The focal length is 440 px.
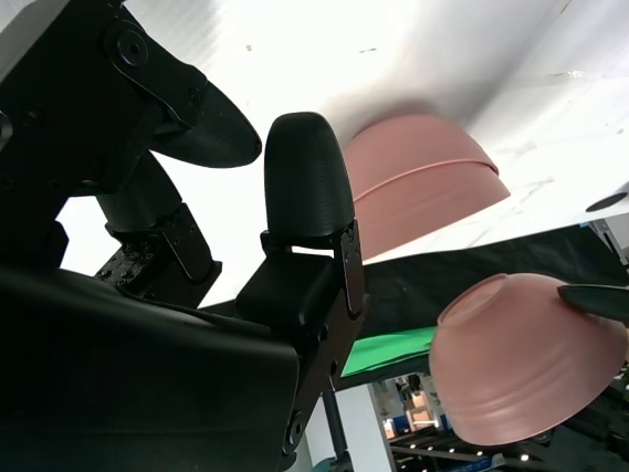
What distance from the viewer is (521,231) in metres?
0.714

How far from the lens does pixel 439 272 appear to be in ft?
2.870

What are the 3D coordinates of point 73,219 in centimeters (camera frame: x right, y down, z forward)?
(-18.8, -1.3, 33.6)

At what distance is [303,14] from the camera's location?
0.725 feet

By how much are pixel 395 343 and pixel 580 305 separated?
608 mm

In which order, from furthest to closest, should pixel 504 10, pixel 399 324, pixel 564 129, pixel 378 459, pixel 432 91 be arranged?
pixel 378 459, pixel 399 324, pixel 564 129, pixel 432 91, pixel 504 10

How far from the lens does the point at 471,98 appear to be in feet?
1.103

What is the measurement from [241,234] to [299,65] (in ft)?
0.771

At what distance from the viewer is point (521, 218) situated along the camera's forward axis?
656 millimetres

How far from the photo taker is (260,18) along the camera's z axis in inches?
8.50

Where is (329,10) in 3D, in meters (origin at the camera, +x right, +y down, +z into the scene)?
(0.008, -0.116, 0.223)

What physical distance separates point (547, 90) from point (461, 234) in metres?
0.315

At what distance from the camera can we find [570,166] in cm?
53.1

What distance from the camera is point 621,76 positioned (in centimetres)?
36.6

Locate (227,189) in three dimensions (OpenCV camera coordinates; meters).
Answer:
(-0.072, -0.039, 0.362)

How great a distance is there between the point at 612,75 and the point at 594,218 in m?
0.473

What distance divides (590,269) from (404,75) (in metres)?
0.861

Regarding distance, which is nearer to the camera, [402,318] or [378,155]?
[378,155]

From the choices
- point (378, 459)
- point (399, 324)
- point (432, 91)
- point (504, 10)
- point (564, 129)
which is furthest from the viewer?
point (378, 459)

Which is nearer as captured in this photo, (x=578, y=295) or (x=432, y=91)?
(x=578, y=295)

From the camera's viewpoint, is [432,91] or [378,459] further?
[378,459]

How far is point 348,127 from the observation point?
327mm

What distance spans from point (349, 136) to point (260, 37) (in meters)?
0.129
